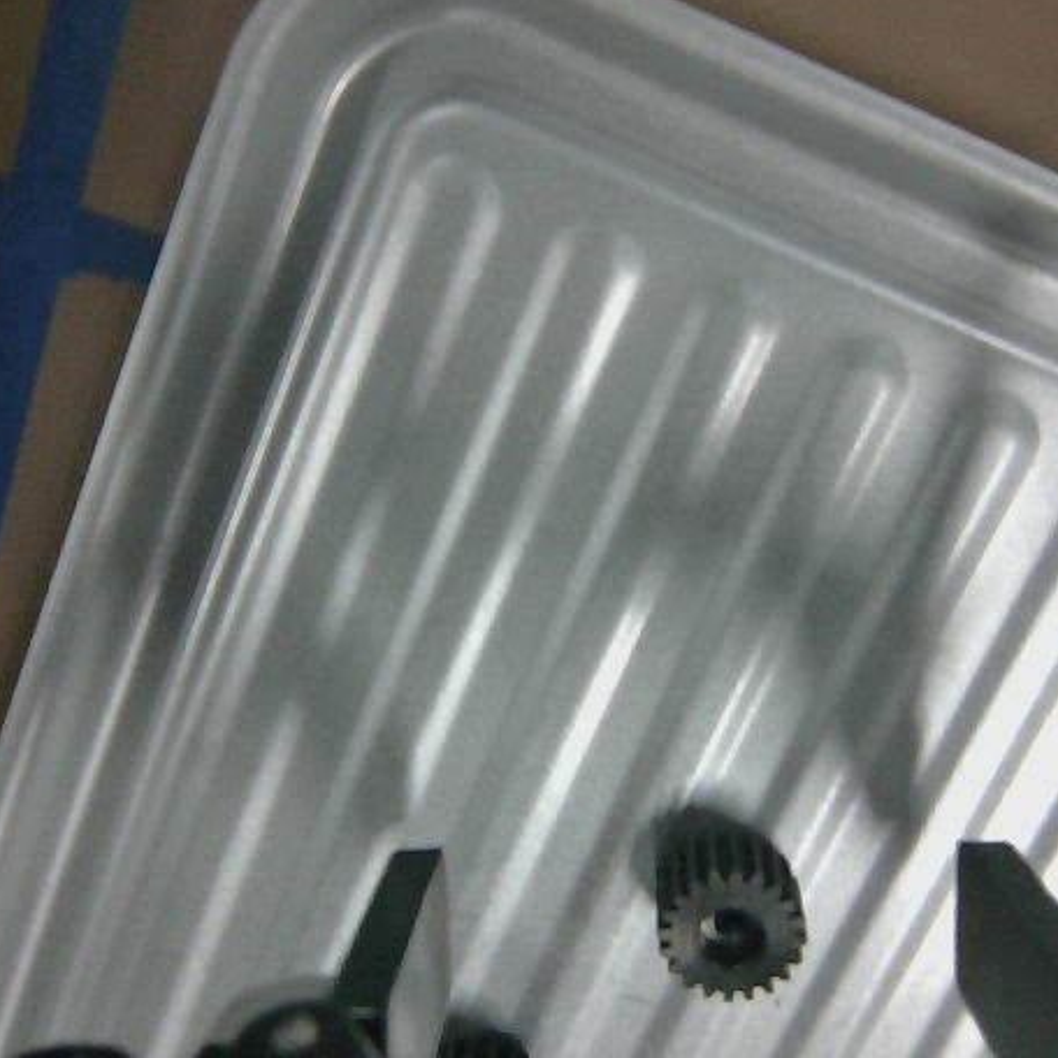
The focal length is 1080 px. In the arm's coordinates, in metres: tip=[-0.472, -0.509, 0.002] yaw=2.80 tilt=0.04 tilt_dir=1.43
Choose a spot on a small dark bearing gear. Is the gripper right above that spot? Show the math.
Small dark bearing gear: pixel (734, 936)
Going straight down, the gripper lands at: (697, 892)
Error right in the picture ≈ 0.006 m
Error up in the picture ≈ -0.007 m
Picture right, in the arm's axes = (cos(yaw), sin(yaw)) = (cos(2.80), sin(2.80)) = (-0.942, 0.335)
Picture up, in the arm's axes = (-sin(yaw), cos(yaw)) = (-0.335, -0.942)
Move = error right * picture right + error up * picture up = 0.006 * (-0.942, 0.335) + (-0.007) * (-0.335, -0.942) = (-0.003, 0.009) m
Goal = tip + move = (-0.472, -0.509) + (-0.003, 0.009) = (-0.475, -0.500) m
Distance to move = sqrt((-0.003)^2 + 0.009^2) = 0.009 m
Lined up (within 0.02 m)? 0.009 < 0.02, so yes
